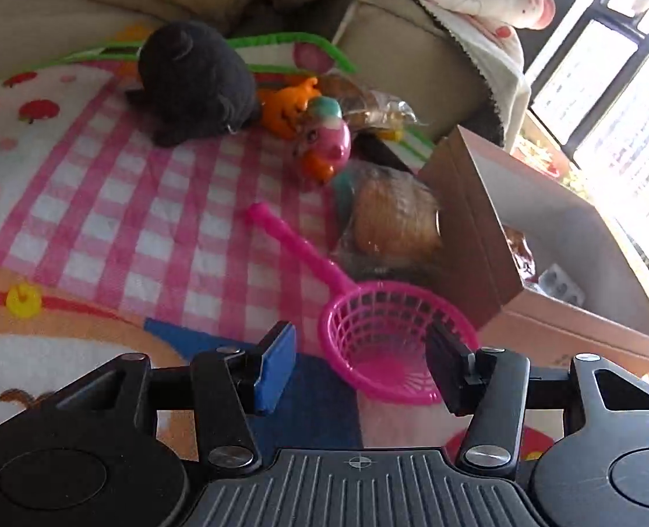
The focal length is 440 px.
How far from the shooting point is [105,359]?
168 mm

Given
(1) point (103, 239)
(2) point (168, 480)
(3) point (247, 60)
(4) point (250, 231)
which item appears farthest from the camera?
(3) point (247, 60)

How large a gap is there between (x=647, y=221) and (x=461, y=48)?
7.566 feet

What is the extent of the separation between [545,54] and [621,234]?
1.73 metres

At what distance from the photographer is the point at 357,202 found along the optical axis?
0.28 m

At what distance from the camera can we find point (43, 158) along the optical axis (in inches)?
8.35

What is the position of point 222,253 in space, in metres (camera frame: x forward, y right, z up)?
(0.240, -0.057, 0.005)

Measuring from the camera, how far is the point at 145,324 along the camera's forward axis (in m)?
0.19

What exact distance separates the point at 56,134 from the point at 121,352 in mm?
151

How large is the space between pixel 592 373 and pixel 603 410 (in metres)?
0.02

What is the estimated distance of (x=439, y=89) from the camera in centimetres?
45.7

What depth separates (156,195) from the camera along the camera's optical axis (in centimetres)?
24.2

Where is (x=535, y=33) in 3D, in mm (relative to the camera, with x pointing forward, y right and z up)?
(923, 547, 595)

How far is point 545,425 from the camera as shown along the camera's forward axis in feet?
0.83

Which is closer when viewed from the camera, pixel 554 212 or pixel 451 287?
pixel 451 287

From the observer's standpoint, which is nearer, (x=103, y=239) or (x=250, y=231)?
(x=103, y=239)

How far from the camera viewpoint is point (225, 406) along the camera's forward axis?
80mm

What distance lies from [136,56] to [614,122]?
2.84m

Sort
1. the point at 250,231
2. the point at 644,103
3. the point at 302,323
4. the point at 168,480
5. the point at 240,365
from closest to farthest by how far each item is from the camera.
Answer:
1. the point at 168,480
2. the point at 240,365
3. the point at 302,323
4. the point at 250,231
5. the point at 644,103

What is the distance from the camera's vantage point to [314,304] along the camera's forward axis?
24.5 cm

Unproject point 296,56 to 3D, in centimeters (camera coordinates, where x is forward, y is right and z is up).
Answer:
(42.5, -3.3, 21.8)

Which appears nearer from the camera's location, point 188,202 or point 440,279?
point 188,202

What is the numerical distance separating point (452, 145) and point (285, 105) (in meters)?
0.14
